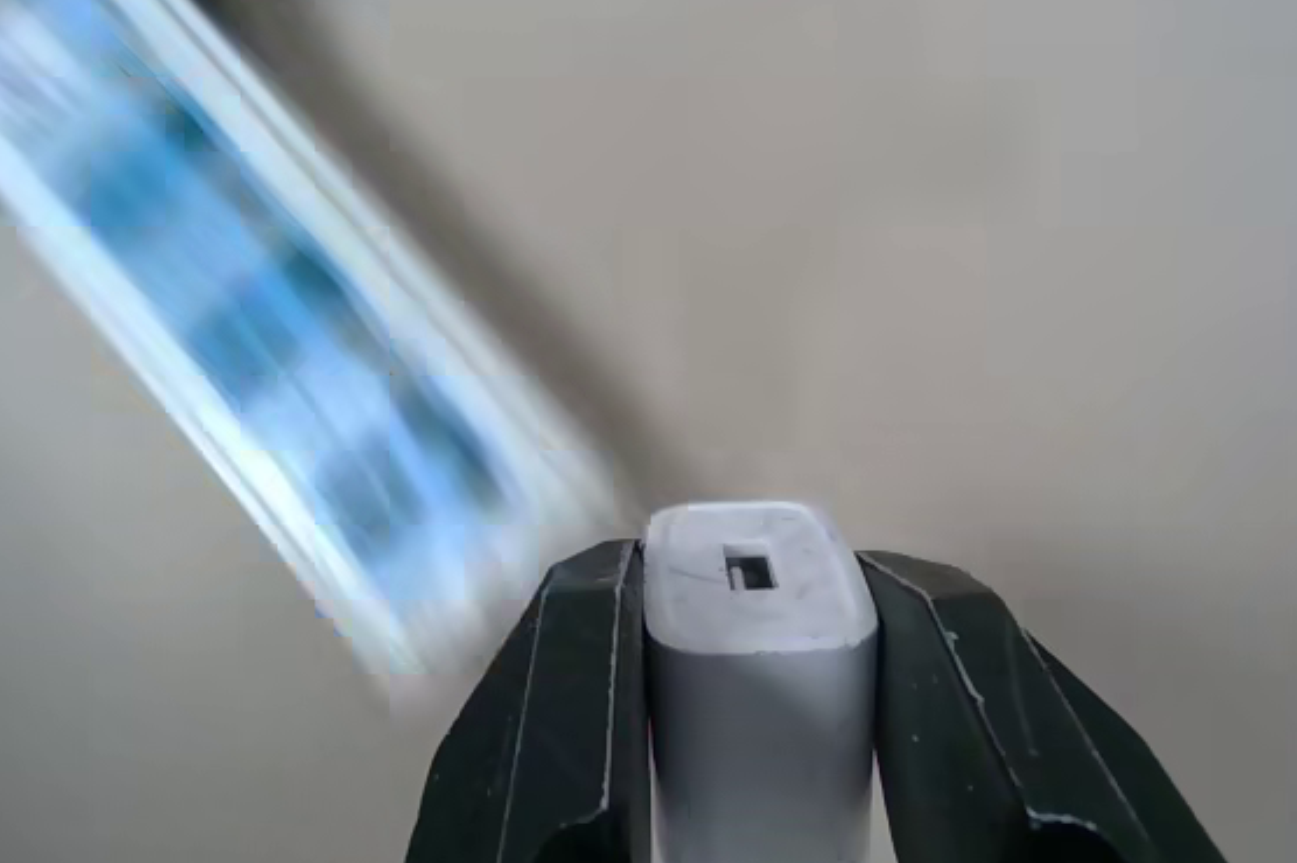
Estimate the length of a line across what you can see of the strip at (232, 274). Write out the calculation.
Real size: about 5.5 cm
Edge pixels: (131, 364), (344, 176)
Size in the image = sqrt((344 - 131)^2 + (364 - 176)^2) = 284 px
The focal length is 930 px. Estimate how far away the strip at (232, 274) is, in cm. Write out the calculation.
Distance from the camera = focal length * real size / size in the image = 930 * 5.5 / 284 = 18.0 cm
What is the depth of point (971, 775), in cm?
6.6
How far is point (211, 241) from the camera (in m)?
0.17
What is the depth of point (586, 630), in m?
0.08
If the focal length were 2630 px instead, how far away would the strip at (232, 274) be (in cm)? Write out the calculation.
Distance from the camera = focal length * real size / size in the image = 2630 * 5.5 / 284 = 50.9 cm
